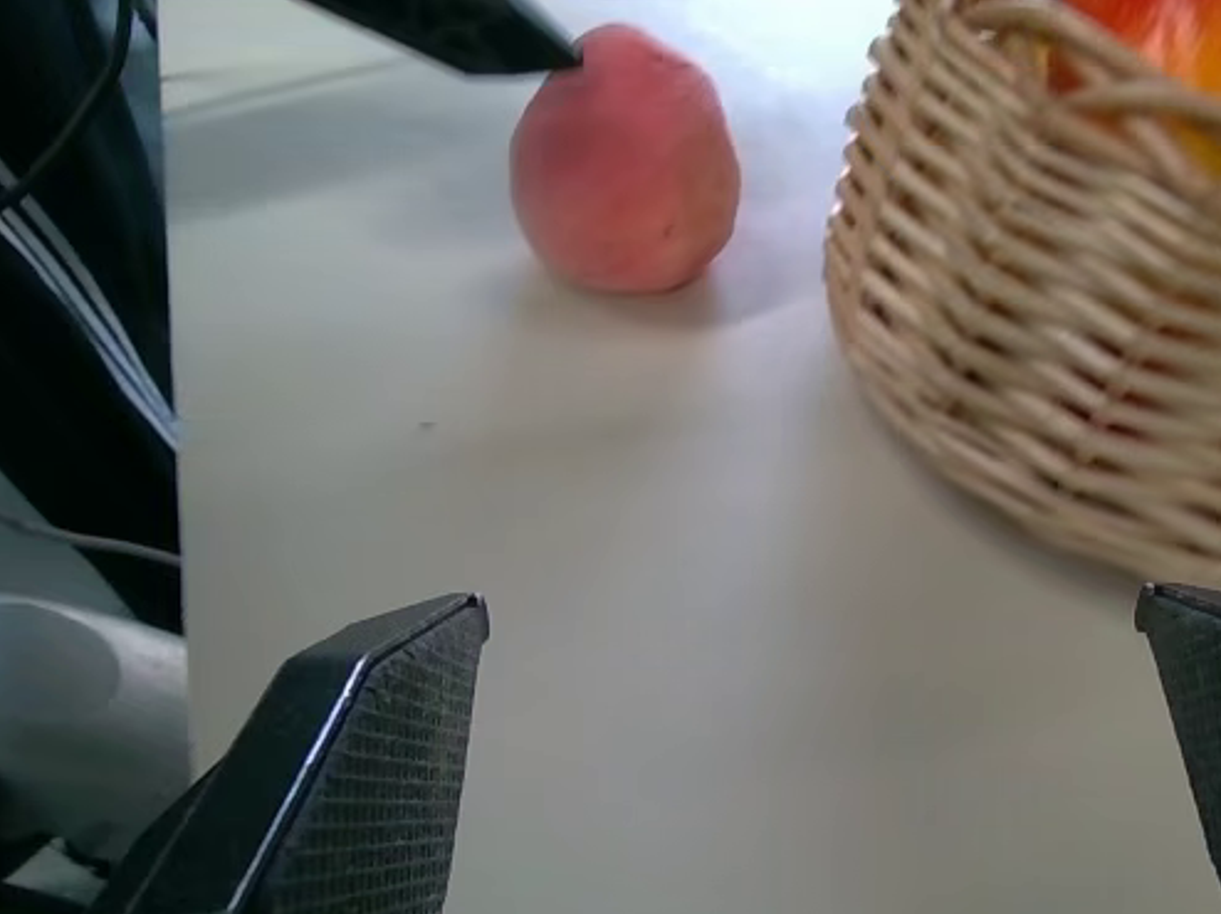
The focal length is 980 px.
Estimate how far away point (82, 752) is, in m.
0.375
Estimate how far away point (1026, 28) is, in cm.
16.7
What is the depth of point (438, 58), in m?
0.253
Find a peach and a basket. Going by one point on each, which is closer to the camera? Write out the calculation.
Peach: at (624, 154), depth ≈ 25.5 cm
Basket: at (1177, 364), depth ≈ 18.1 cm
Compare the depths: 18.1 < 25.5
Closer: basket
